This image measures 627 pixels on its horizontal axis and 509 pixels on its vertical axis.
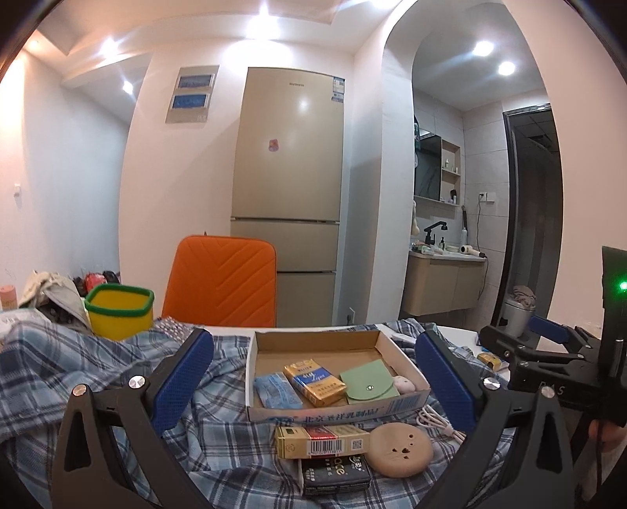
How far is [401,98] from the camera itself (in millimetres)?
1188

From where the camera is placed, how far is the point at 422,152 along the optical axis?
1702 mm

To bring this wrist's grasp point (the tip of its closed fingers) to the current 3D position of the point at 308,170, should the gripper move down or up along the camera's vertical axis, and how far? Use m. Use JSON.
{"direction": "up", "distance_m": 0.461}

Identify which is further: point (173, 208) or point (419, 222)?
point (419, 222)

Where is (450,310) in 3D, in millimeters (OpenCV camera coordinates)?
(1025, 364, 1558)

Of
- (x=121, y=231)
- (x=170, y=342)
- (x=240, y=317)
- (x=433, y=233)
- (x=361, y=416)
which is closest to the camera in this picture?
(x=361, y=416)

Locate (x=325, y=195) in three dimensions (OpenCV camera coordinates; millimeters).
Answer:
(61, -316, 1121)

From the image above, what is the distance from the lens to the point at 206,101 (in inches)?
51.24

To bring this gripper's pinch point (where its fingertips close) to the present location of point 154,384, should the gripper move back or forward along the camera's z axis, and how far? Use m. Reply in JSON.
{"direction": "back", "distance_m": 0.069}

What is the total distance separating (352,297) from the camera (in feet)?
5.194

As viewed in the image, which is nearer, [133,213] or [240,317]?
[240,317]

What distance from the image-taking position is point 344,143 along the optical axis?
1621 mm

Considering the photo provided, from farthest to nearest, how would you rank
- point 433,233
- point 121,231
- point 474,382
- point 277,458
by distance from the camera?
point 433,233 → point 121,231 → point 277,458 → point 474,382

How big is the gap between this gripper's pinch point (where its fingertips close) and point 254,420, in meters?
0.188

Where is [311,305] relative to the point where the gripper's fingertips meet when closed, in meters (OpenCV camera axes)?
(-0.004, 0.190, 1.070)

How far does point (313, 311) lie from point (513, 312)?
6.477 feet

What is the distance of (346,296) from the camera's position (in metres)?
1.695

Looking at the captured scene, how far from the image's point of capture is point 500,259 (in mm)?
1560

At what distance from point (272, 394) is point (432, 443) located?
20.8 cm

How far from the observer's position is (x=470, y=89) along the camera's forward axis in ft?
4.510

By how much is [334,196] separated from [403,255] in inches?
22.51

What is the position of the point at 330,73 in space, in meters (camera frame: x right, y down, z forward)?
(0.144, -1.483, 1.470)

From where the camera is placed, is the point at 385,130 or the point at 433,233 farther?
the point at 433,233

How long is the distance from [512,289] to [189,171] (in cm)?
297.0

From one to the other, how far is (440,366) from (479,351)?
0.494 m

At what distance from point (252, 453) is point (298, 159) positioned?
1.106m

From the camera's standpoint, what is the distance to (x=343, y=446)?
0.575ft
